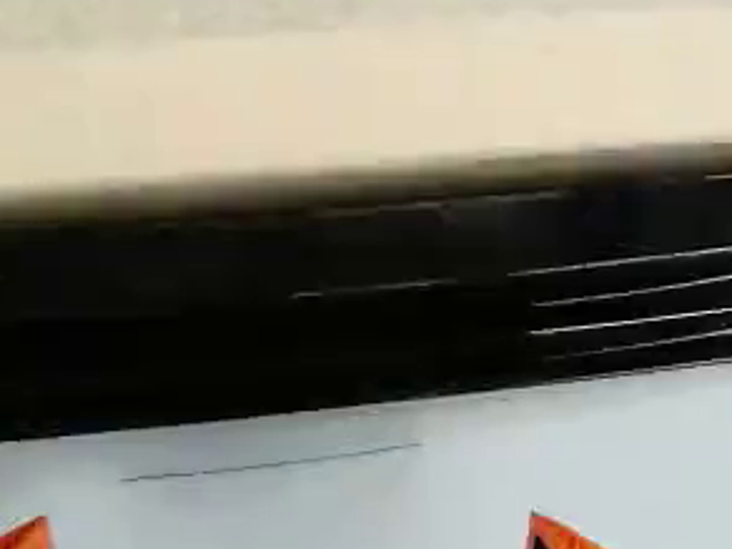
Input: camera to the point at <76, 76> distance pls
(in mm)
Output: 115 millimeters
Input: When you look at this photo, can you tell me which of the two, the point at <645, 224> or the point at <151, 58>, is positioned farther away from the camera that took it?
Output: the point at <645, 224>
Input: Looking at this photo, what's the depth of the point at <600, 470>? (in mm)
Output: 941 millimeters
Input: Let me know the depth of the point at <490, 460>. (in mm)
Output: 915 millimeters
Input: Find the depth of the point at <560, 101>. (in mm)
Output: 136 millimeters
